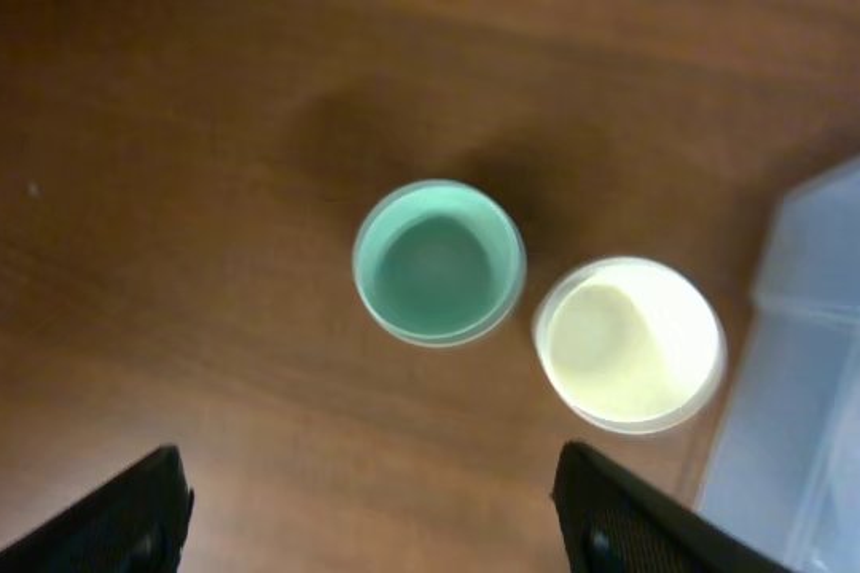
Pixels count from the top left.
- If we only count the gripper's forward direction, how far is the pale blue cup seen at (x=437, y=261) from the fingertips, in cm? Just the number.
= 22.8
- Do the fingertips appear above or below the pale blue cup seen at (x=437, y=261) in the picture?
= Below
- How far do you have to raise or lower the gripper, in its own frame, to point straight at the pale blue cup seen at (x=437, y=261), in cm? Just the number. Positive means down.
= 5.6
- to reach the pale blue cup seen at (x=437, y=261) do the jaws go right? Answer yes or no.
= Yes
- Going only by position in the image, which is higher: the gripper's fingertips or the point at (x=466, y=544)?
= The gripper's fingertips
